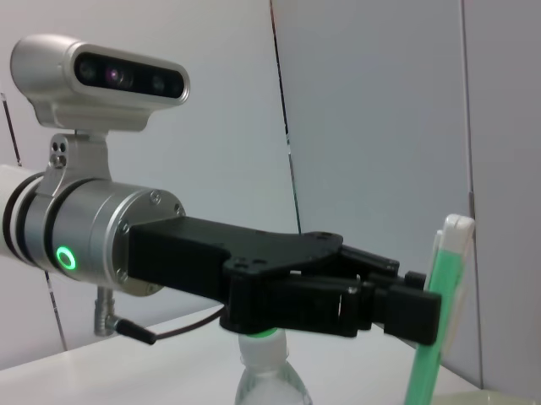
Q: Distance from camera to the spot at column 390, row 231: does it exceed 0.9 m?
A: No
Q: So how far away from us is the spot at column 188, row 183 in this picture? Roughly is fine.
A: 0.80 m
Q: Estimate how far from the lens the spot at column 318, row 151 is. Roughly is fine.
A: 0.77 m
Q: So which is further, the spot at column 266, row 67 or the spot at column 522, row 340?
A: The spot at column 266, row 67
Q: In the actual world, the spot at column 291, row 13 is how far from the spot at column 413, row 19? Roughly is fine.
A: 0.27 m
